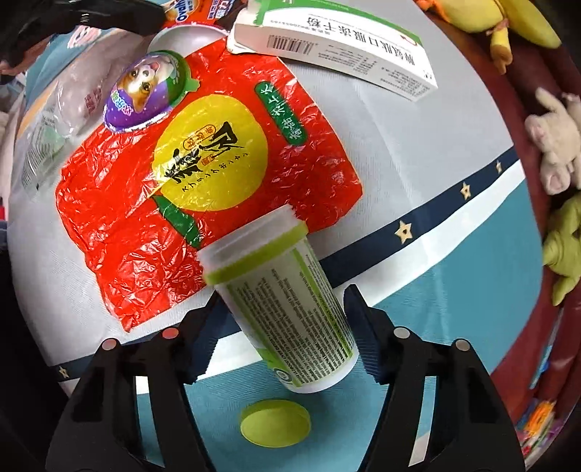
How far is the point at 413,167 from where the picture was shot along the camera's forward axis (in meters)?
0.15

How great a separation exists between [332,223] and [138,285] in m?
0.13

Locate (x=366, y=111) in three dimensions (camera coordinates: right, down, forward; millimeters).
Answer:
(60, -93, 143)

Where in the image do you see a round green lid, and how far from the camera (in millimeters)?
[275, 422], 122 millimeters

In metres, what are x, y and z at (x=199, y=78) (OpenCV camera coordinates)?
(-0.061, -0.108, 0.118)

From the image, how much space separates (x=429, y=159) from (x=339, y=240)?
106 mm

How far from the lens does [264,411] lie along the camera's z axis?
4.83 inches

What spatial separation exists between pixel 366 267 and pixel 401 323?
5.7cm

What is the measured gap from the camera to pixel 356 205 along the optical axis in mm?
141

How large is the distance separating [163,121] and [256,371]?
0.18m

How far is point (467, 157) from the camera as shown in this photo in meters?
0.15

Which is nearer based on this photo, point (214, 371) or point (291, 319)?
point (291, 319)

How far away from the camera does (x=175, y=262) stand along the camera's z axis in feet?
0.41

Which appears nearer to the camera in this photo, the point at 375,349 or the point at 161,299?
the point at 375,349

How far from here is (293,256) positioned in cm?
8.5

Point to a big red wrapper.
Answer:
(203, 160)

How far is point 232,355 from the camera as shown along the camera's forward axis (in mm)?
132

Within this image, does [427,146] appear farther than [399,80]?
Yes

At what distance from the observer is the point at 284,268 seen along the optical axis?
0.08 metres
